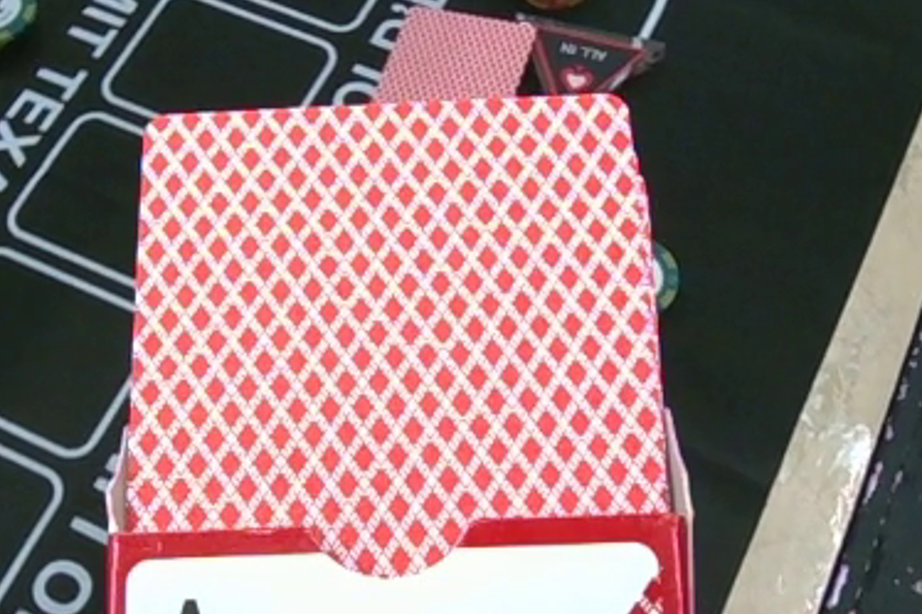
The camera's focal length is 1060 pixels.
Operator: Sweeping a sheet leftward across the whole view, which ends up covered last: the top card located at (393,356) or the red triangular marker located at (590,60)?
Robot: the top card
Operator: If a scanner bar swept this photo starting at its right side, which would it pass over sooner, the top card located at (393,356) or the red triangular marker located at (590,60)?
Robot: the red triangular marker
Operator: Which of the top card located at (393,356) or the red triangular marker located at (590,60) would a ball rolled straight from the camera at constant speed take longer to hit, if aimed at each in turn?
Robot: the red triangular marker
Operator: Sweeping a ruler's edge bottom-to-top across the picture, which object does it meet first, the top card located at (393,356) or the red triangular marker located at (590,60)?
Robot: the top card
